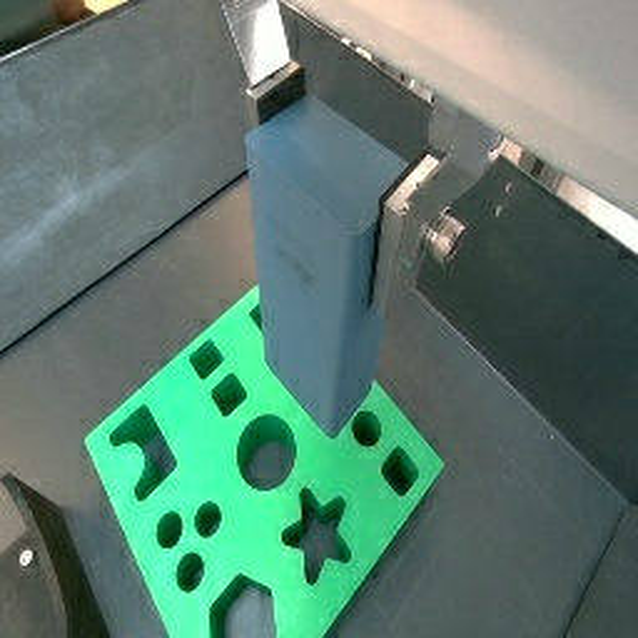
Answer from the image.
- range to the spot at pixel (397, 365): 44.2cm
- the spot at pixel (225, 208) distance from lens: 55.0cm
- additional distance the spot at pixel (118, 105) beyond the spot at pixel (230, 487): 16.3cm
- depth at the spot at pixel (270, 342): 18.9cm
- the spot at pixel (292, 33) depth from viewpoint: 48.4cm
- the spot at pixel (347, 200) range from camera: 11.5cm
